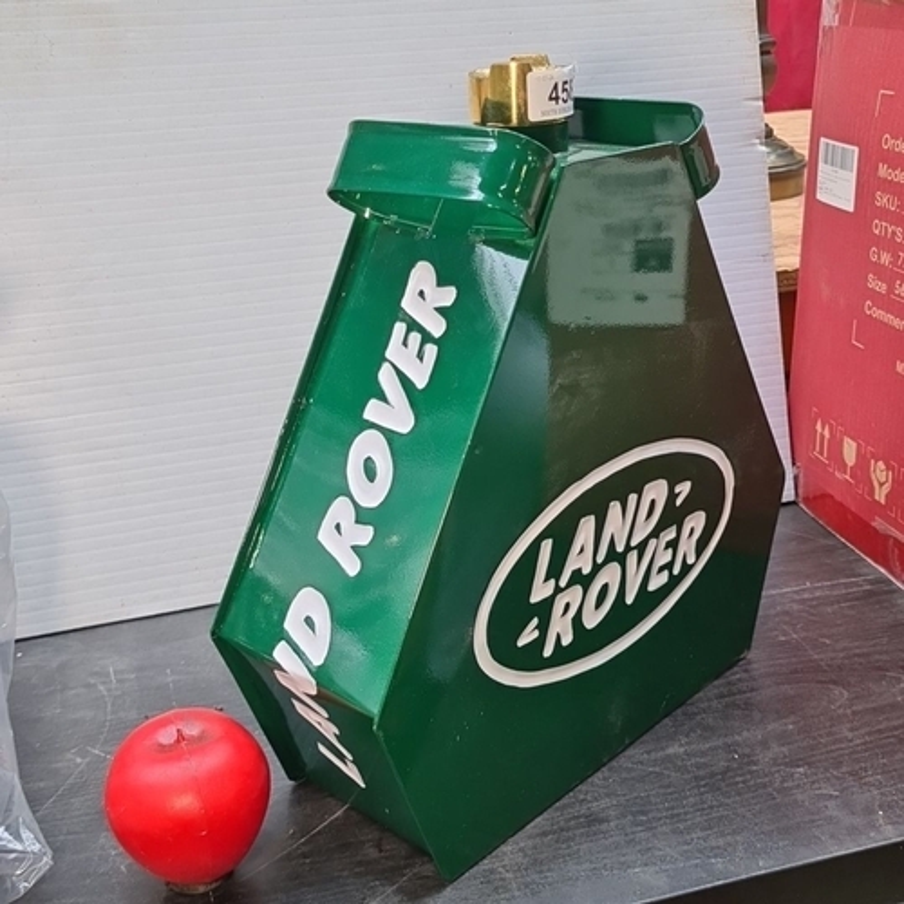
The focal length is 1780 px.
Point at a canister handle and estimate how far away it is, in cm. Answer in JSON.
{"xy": [443, 178], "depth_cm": 69.7}
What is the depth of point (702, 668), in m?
0.849
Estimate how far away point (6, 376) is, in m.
0.900
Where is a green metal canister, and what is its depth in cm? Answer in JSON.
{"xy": [503, 470], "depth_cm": 70.4}
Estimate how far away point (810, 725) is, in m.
0.817
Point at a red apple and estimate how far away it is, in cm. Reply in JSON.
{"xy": [188, 794], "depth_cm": 69.9}
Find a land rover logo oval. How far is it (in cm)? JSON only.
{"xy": [604, 563], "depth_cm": 76.9}
